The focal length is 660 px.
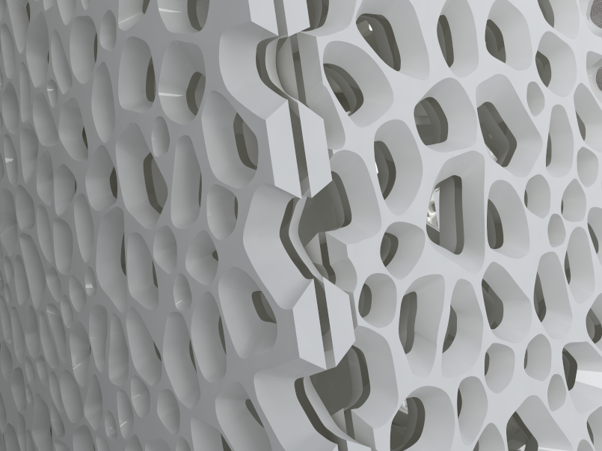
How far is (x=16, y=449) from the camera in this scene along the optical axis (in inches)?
103

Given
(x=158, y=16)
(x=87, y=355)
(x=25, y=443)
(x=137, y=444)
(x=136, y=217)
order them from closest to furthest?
(x=158, y=16) < (x=136, y=217) < (x=137, y=444) < (x=87, y=355) < (x=25, y=443)

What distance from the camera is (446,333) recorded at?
1375 mm

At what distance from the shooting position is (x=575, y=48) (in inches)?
64.8

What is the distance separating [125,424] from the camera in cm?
167

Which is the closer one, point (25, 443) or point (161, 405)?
point (161, 405)

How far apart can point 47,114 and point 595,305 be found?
5.21 ft

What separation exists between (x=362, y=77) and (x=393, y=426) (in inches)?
60.4

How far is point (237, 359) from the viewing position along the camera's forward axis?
1189mm

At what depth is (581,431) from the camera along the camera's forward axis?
1.51 meters

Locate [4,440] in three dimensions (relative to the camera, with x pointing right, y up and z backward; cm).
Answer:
(-117, -85, -264)

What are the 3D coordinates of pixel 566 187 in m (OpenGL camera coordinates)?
(0.65, 0.09, -1.61)

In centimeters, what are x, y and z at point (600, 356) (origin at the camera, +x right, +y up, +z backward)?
(72, -31, -159)

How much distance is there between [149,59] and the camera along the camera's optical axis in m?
1.43

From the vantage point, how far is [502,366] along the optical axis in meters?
1.39

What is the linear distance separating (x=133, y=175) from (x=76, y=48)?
0.40m

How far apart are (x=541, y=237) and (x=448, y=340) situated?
0.31 meters

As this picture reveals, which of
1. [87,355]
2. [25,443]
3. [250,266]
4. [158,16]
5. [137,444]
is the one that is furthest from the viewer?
[25,443]

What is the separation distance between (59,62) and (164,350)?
2.79 feet

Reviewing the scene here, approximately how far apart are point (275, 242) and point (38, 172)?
1115mm

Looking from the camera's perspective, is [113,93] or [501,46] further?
[501,46]

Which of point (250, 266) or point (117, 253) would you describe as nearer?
point (250, 266)

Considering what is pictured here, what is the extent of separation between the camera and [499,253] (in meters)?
1.38
